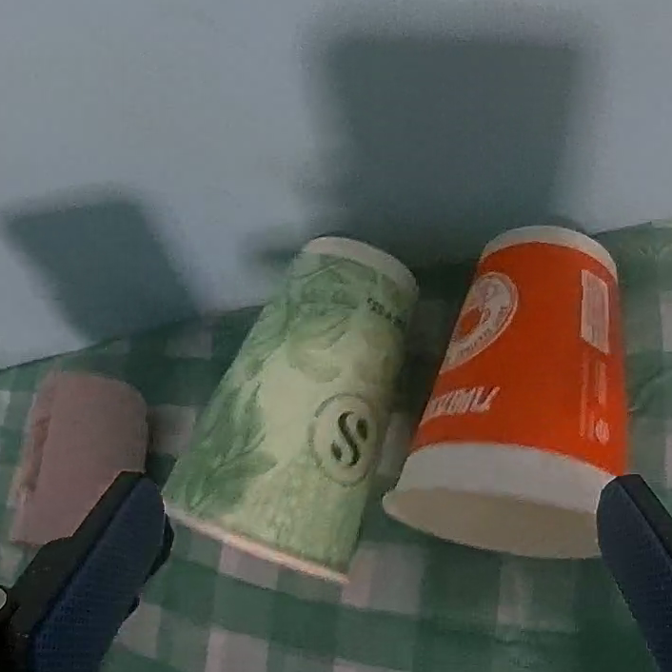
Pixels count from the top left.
**Question:** After a left-right flip of the picture, where would the orange cup located at x=516, y=452 sit relative to the green paper cup located at x=272, y=473: left or right?
**Answer:** Left

**Question:** Sweeping a vertical line from the image's left edge toward its right, would it reach the orange cup located at x=516, y=452 before the green paper cup located at x=272, y=473?
**Answer:** No

